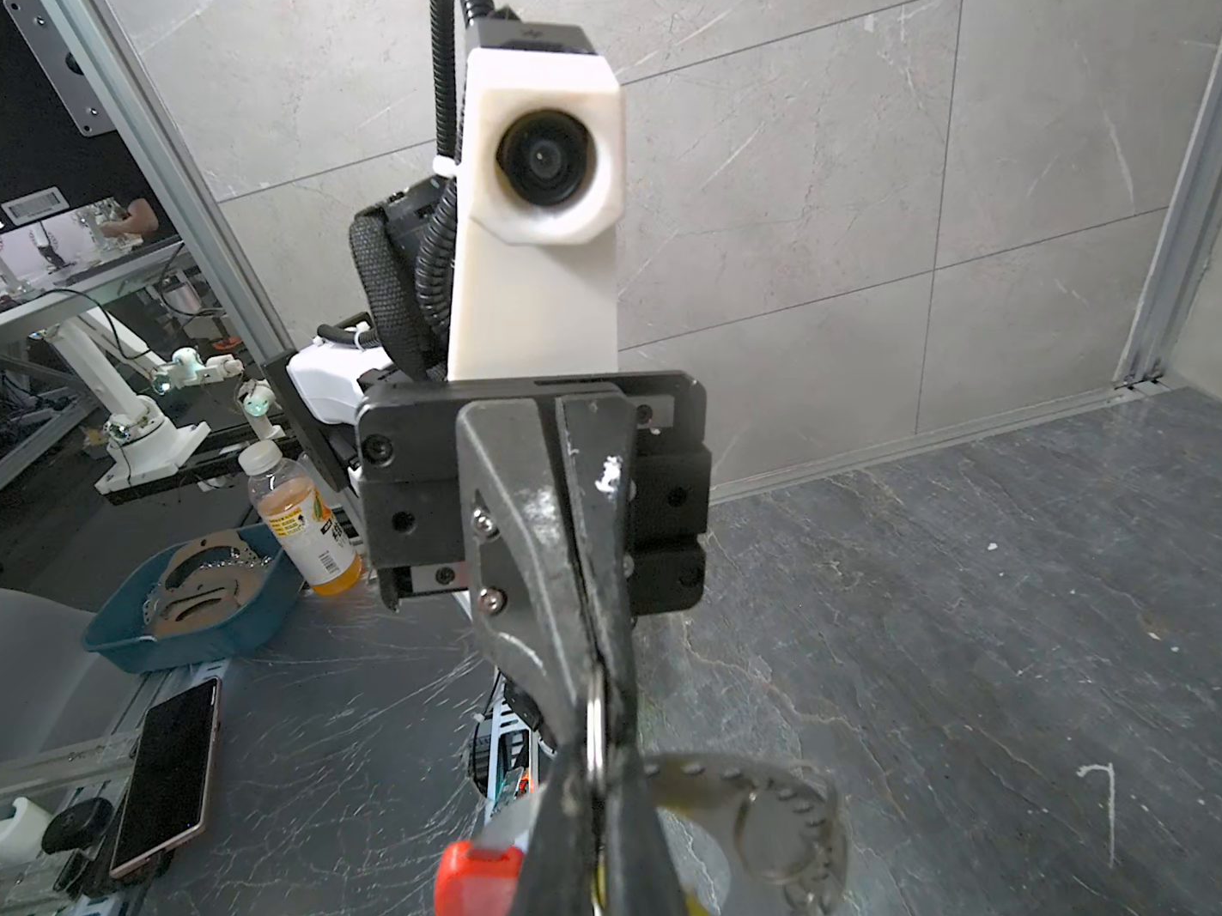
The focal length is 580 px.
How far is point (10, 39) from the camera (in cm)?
55.8
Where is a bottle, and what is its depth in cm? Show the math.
Position in the image: (287, 498)
Opposite edges: (251, 445), (347, 589)
Size in pixels = sqrt((347 - 251)**2 + (589 - 445)**2) = 173 px
Actual size ~ 19.9 cm
Distance from the camera = focal length * actual size / size in pixels = 580 * 19.9 / 173 = 66.7 cm
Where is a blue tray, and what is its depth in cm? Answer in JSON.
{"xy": [115, 633], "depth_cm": 70.5}
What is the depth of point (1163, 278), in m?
0.689
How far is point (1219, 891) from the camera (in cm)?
35.2
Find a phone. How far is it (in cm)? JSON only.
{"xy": [167, 795], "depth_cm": 53.6}
